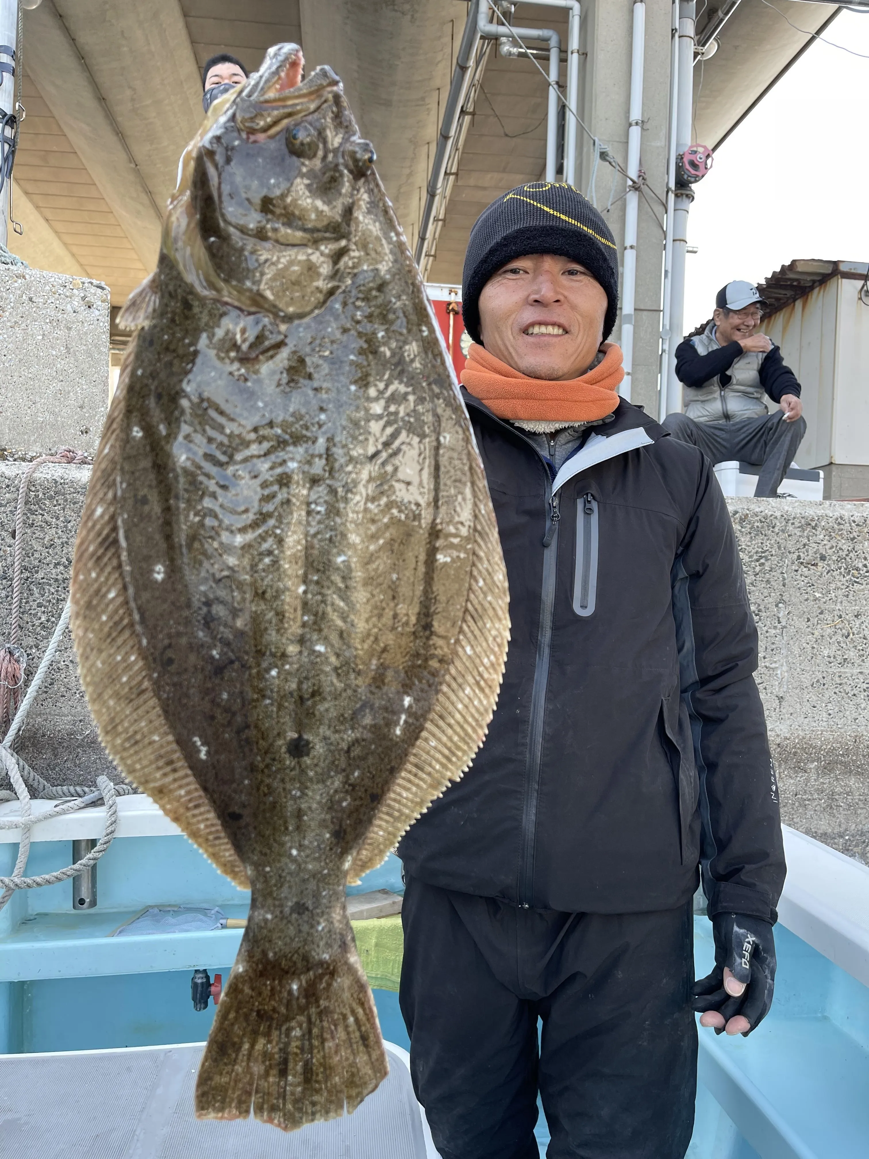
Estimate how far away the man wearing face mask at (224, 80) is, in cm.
321.9
